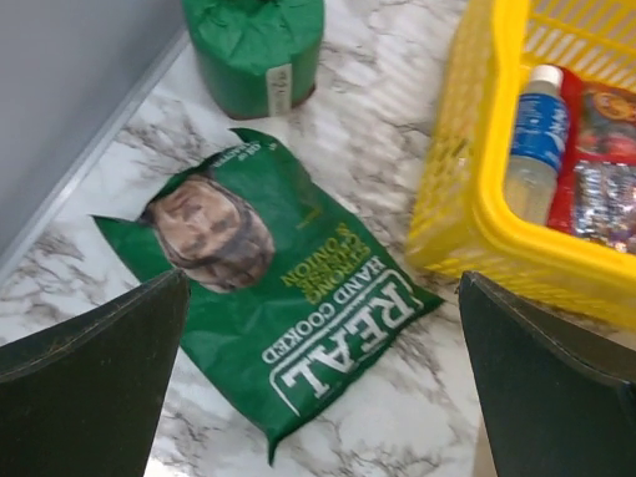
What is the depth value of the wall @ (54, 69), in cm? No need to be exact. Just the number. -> 37
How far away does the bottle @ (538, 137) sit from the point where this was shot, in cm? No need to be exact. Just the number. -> 42
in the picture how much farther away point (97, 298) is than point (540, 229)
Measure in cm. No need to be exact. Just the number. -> 20
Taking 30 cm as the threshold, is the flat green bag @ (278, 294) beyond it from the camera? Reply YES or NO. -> YES
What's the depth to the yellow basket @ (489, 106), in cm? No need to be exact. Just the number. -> 23
